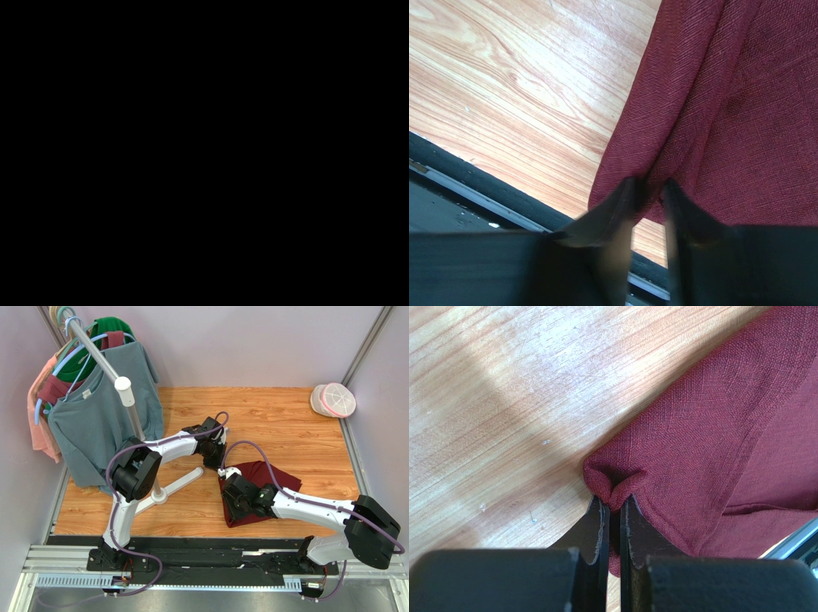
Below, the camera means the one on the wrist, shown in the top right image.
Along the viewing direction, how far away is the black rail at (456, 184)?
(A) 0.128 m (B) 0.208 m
(B)
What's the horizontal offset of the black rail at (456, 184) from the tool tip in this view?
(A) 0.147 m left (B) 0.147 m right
(A)
